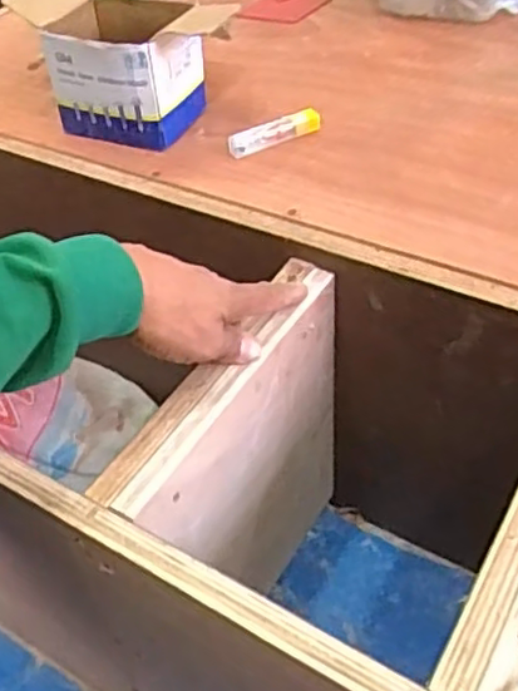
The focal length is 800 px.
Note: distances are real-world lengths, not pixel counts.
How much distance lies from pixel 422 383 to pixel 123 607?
0.979ft

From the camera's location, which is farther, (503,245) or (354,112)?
(354,112)

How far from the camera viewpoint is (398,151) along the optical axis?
2.303 feet

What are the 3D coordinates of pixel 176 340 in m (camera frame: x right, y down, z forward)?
(-0.051, -0.003, 0.488)

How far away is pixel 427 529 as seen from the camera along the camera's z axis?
0.802 metres

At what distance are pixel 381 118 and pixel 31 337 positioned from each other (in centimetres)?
44.7

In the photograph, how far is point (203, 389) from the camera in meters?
0.552

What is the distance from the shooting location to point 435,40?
0.842 metres

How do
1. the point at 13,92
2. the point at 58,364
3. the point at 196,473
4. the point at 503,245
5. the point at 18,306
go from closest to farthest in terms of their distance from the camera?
the point at 18,306
the point at 58,364
the point at 196,473
the point at 503,245
the point at 13,92

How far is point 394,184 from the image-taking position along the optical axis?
2.199ft

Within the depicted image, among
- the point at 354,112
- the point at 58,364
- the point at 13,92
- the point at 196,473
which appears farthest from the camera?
the point at 13,92

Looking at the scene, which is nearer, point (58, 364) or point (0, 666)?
point (58, 364)

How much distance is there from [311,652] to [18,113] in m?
0.620

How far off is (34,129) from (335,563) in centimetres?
52.3

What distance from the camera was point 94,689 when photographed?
0.724m

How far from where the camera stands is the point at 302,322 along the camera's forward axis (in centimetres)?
60.6

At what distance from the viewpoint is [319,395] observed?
2.281ft

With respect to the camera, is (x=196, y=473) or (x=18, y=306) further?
(x=196, y=473)

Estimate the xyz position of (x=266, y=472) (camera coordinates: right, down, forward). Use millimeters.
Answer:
(6, 101, 648)

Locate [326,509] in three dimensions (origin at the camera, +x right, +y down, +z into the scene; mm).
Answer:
(69, 169, 838)

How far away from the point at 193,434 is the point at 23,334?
14.7cm

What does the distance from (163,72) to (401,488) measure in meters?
0.448

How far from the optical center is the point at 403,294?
0.612 m
